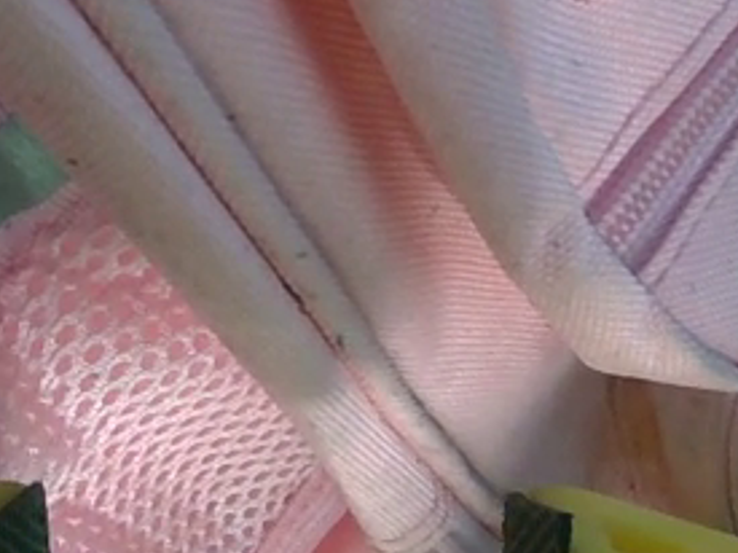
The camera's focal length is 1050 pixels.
**Question:** Report the depth value at the point at 401,371.
**Answer:** 110 millimetres

**Question:** Next: the point at 79,55 or the point at 487,183, which is closer to the camera?
**Answer:** the point at 79,55

**Question:** How far would I have to move to get from the point at 130,132 to the point at 572,519 in a straight line?
**Answer:** 46 millimetres

**Question:** How far back from the lens is the point at 63,291?
**Answer:** 91 millimetres

